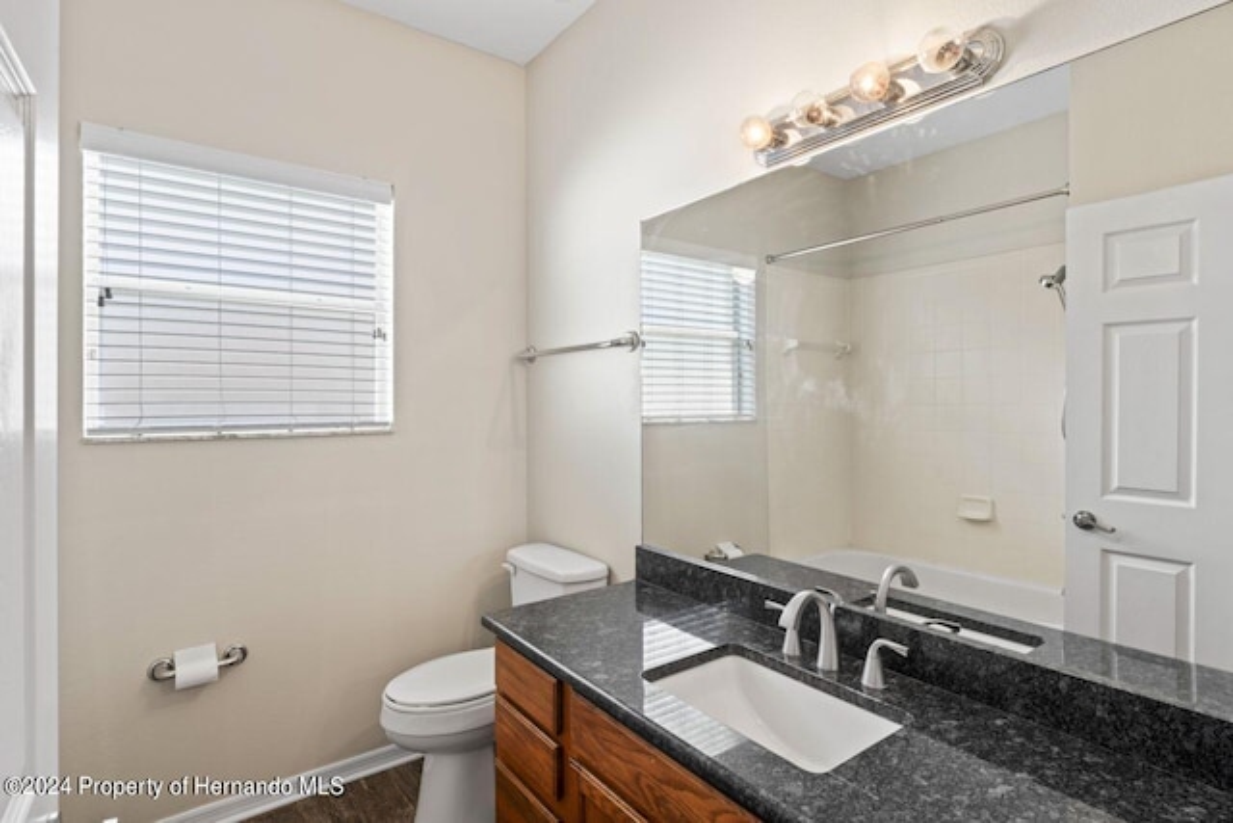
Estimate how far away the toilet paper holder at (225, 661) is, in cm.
191.6
